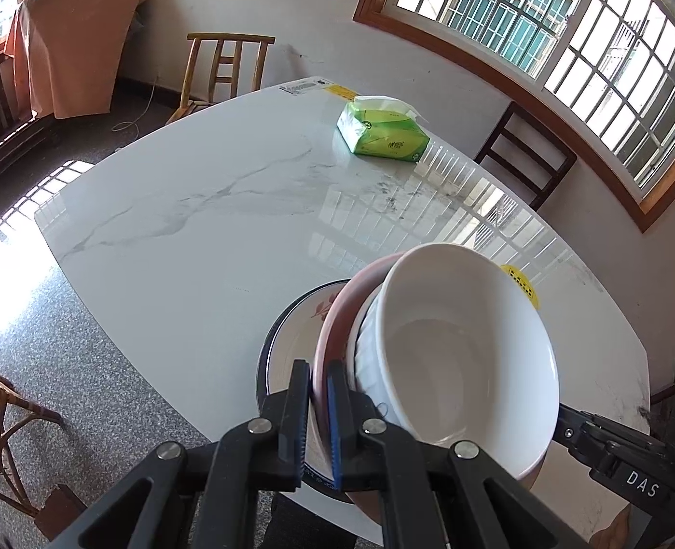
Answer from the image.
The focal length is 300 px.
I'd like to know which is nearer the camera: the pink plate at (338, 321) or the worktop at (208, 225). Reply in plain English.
The pink plate, I think.
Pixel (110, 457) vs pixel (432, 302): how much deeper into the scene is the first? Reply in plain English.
By about 41.5 centimetres.
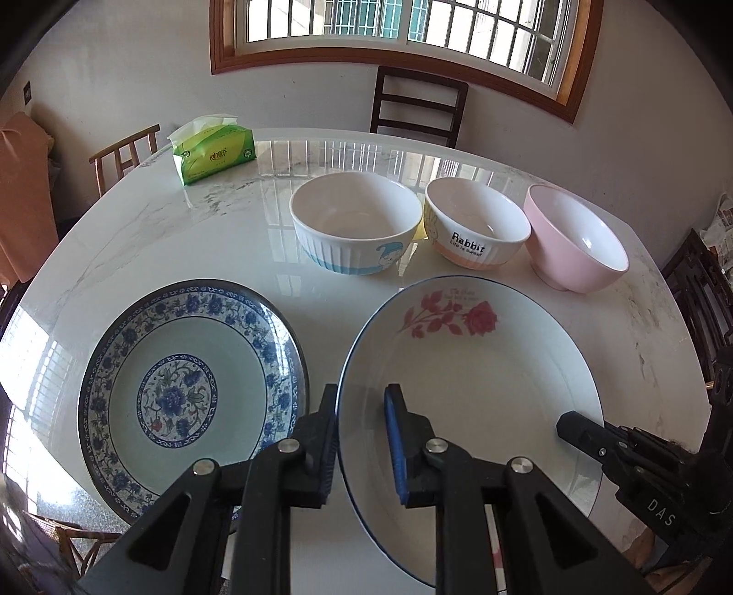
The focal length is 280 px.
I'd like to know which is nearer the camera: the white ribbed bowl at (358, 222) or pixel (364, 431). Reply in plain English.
Pixel (364, 431), I think.
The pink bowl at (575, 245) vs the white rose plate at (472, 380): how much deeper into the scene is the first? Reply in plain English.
By about 3.5 centimetres.
